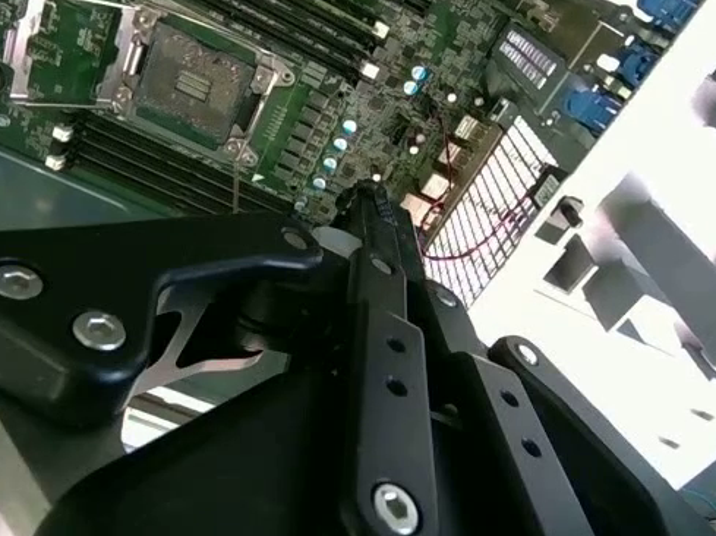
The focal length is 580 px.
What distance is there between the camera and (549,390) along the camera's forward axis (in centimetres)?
11.0

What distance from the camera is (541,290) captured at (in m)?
0.433

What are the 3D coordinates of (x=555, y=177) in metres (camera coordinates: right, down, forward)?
(0.072, -0.033, 0.216)

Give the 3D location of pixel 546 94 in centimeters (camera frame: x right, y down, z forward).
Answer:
(7.5, -6.9, 23.4)

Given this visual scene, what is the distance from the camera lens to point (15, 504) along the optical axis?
0.066 meters

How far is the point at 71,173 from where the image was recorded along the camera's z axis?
1.180ft

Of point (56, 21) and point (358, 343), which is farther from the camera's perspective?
point (56, 21)

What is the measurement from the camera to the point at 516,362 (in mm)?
114

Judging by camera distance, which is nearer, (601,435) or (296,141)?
(601,435)

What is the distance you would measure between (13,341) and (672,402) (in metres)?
0.537

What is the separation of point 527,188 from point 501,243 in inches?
1.15

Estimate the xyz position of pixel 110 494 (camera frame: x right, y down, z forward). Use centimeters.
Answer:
(-2.6, 2.4, 6.0)

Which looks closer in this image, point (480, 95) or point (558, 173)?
point (558, 173)

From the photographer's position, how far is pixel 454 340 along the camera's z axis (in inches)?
4.47

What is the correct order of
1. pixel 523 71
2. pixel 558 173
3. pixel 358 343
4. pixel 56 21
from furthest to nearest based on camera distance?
1. pixel 56 21
2. pixel 523 71
3. pixel 558 173
4. pixel 358 343

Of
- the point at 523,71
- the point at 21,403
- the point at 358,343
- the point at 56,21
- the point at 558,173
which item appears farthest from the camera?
the point at 56,21

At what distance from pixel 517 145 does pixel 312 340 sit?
210 millimetres

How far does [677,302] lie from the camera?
1.092 feet

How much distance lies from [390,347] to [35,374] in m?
0.052

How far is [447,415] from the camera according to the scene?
0.324ft

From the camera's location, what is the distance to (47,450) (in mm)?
67

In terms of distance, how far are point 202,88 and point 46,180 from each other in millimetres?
117
